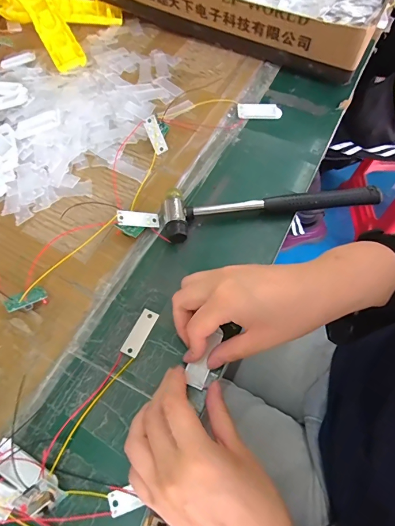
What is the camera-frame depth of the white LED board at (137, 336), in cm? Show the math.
Edge pixels: (151, 311), (126, 355)
True span across the line of sight: about 4.8 cm
Apparent span = sqrt((151 - 126)^2 + (355 - 311)^2) = 51 px
Focal length: about 340 px
Distance = focal length * true span / apparent span = 340 * 4.8 / 51 = 32.0 cm
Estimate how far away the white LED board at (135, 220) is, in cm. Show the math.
Edge pixels: (116, 217), (159, 221)
True span across the line of sight: about 4.6 cm
Apparent span = sqrt((159 - 116)^2 + (221 - 217)^2) = 43 px
Distance = focal length * true span / apparent span = 340 * 4.6 / 43 = 36.4 cm
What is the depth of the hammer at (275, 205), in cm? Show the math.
Edge pixels: (162, 214), (379, 203)
True span across the line of sight: about 23.8 cm
Apparent span = sqrt((379 - 162)^2 + (214 - 203)^2) = 217 px
Distance = focal length * true span / apparent span = 340 * 23.8 / 217 = 37.3 cm
